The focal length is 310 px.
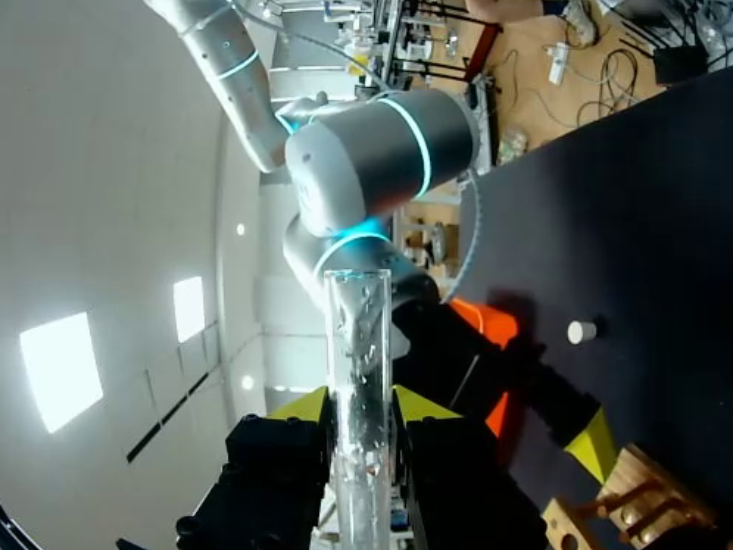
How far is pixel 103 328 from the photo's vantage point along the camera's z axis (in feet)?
5.057

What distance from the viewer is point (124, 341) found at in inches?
69.48

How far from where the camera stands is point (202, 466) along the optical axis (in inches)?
106.21

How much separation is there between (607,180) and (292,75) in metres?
6.172

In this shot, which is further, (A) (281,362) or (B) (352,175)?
(A) (281,362)

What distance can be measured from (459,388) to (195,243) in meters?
3.431

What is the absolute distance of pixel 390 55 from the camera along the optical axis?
5.942ft

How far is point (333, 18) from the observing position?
3.830 metres

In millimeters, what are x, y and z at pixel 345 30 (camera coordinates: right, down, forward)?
(-326, -4075, 4021)

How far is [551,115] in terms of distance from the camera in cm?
124.1

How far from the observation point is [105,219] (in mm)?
1552

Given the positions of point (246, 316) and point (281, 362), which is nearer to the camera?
point (246, 316)

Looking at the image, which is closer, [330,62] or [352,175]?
[352,175]

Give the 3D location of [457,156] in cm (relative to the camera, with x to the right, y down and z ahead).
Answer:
(7.9, -10.3, 25.1)

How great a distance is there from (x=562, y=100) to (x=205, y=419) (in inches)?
166.90

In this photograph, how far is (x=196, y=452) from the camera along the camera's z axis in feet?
8.666

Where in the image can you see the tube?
[355, 315]

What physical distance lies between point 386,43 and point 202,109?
217.4 cm
